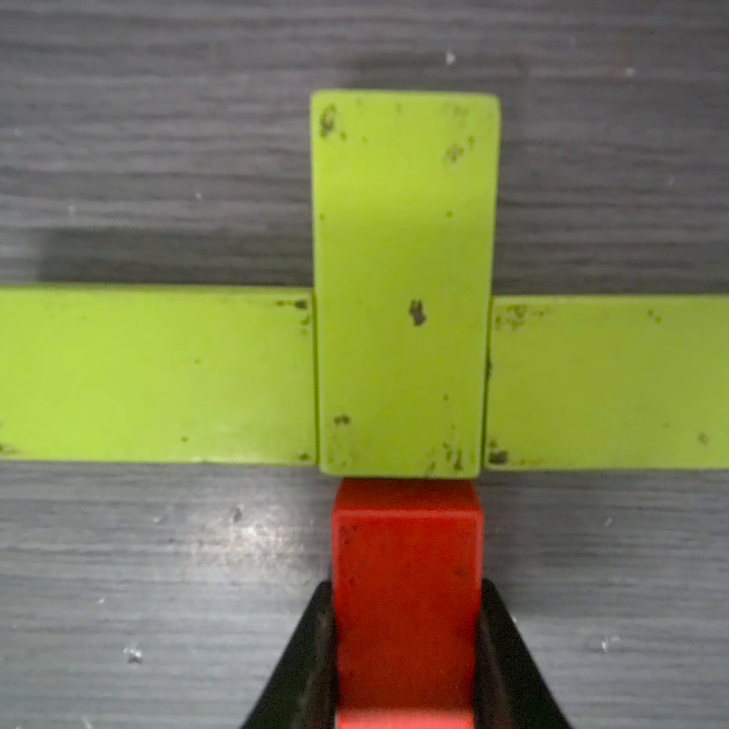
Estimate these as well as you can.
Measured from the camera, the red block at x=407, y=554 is 3.0in away.
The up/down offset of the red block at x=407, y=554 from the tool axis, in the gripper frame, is 1.0in up.
